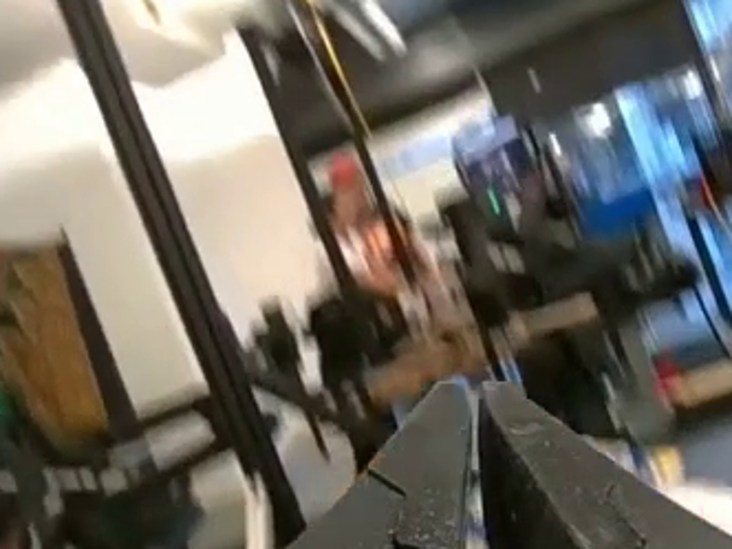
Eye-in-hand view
depth of point <1, 20>
[A] 1.95 m
[B] 3.25 m
[C] 5.42 m
B
Determine whether point <660, 93> or point <278, 188> is closer to the camera.
[A] point <660, 93>
[B] point <278, 188>
B
Determine whether point <647, 358> is positioned at a distance of less than 2 m from the camera.
[A] Yes
[B] No
A
How far off is point <164, 331> from whoever took this picture?
[A] 3.24 m
[B] 0.73 m
[C] 6.82 m
[D] 1.54 m
A
Pick the farther one: point <31, 177> or point <221, 393>.
[A] point <221, 393>
[B] point <31, 177>
B
Give an estimate of the distance between point <1, 20> and point <660, 93>.
[A] 7.34 m
[B] 1.65 m
[C] 0.78 m
[D] 3.48 m
D
